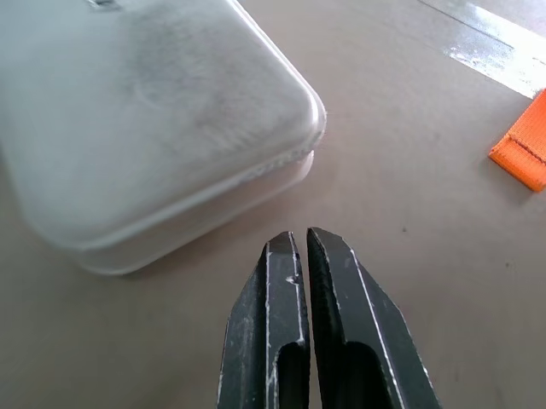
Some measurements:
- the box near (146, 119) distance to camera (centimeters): 10.4
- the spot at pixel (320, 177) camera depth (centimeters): 12.7
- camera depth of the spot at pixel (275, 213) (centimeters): 11.8
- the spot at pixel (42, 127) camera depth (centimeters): 10.6
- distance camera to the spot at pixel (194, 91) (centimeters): 10.9
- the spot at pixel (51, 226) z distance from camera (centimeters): 9.5
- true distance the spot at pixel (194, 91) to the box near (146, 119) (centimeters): 1.8
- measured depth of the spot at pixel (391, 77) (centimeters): 15.8
